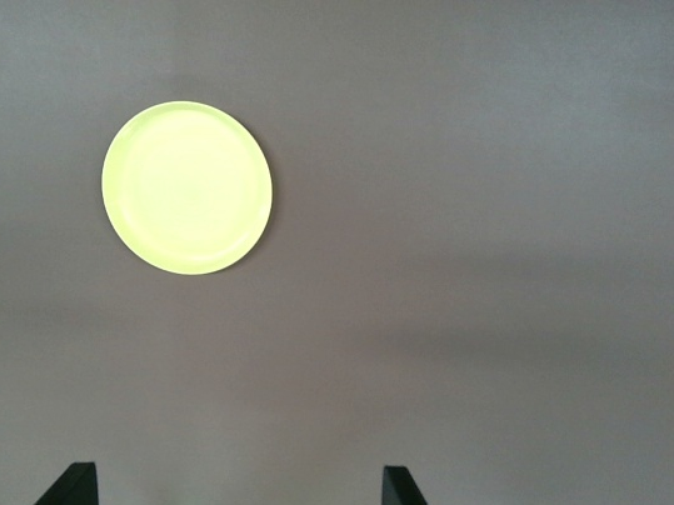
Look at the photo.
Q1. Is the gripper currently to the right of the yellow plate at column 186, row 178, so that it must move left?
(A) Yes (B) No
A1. A

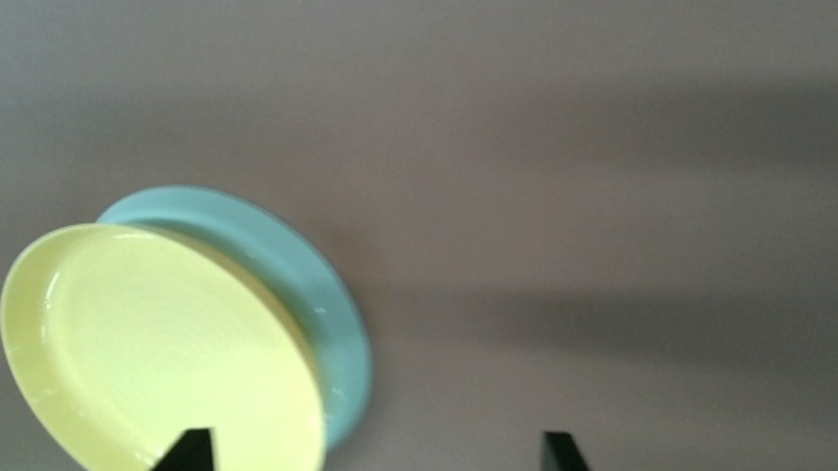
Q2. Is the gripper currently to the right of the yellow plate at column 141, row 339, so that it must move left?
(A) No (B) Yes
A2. B

